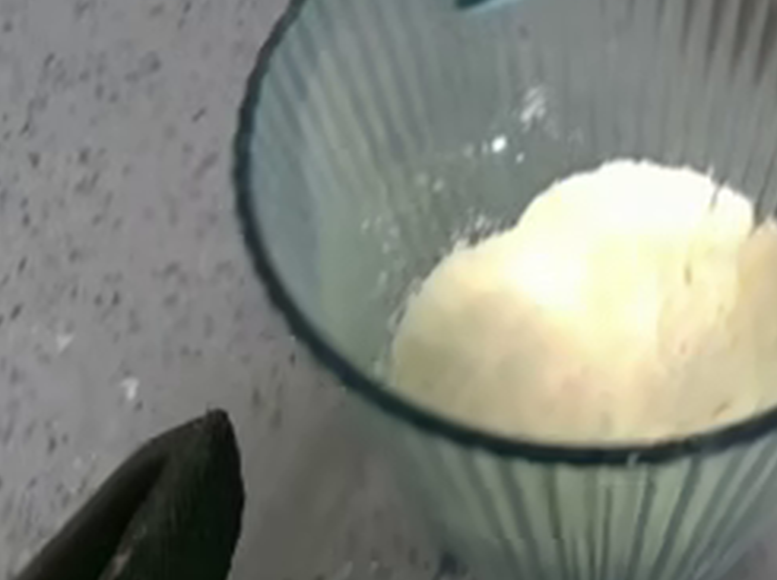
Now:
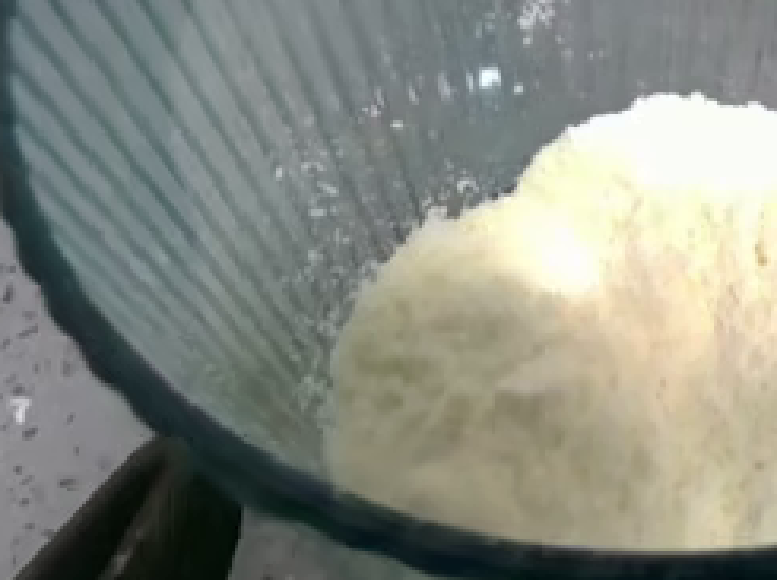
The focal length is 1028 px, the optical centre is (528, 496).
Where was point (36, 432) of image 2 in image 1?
[143, 406]
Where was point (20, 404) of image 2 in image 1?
[130, 384]
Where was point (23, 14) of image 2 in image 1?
[251, 158]
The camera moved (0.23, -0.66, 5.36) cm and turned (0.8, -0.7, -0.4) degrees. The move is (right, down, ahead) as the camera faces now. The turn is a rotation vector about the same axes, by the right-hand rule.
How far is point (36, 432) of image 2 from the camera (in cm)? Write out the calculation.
In image 1: (143, 406)
Lens distortion: small
Corrected for the turn = (143, 406) rotated by (-0.8, 0.7, 0.4) degrees = (158, 418)
Disparity in x = 158 − 36 = 122 px
Pixels from centre = 158 − 528 = -370 px
Depth = (focal length × move right − pixels from centre × move ahead) / disparity = (1028 × 0.23 − (-370) × 5.36) / 122 = (236.44 − (-1983.2)) / 122 = 2219.64 / 122 = 18.2 cm
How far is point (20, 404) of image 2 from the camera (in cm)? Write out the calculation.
In image 1: (130, 384)
Lens distortion: small
Corrected for the turn = (130, 384) rotated by (-0.8, 0.7, 0.4) degrees = (146, 396)
Disparity in x = 146 − 20 = 126 px
Pixels from centre = 146 − 528 = -382 px
Depth = (focal length × move right − pixels from centre × move ahead) / disparity = (1028 × 0.23 − (-382) × 5.36) / 126 = (236.44 − (-2047.52)) / 126 = 2283.96 / 126 = 18.1 cm
